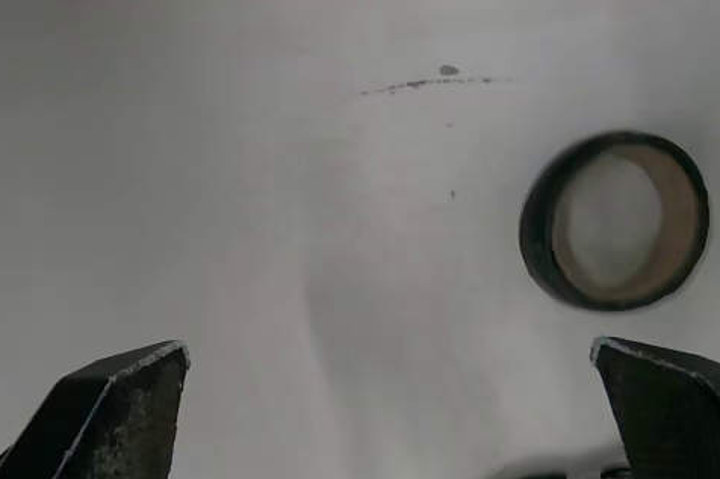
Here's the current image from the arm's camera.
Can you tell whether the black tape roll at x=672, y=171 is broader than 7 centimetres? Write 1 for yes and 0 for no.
0

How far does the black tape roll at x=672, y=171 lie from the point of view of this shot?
The depth is 143 millimetres.

